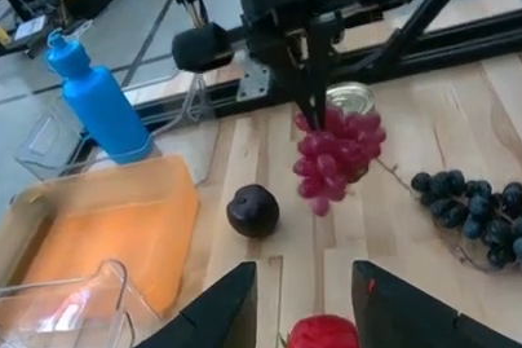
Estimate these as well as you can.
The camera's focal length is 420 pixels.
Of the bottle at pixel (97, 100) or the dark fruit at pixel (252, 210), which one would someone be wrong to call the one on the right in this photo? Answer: the bottle
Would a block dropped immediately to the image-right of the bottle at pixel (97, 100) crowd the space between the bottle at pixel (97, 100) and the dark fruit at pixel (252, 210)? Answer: yes
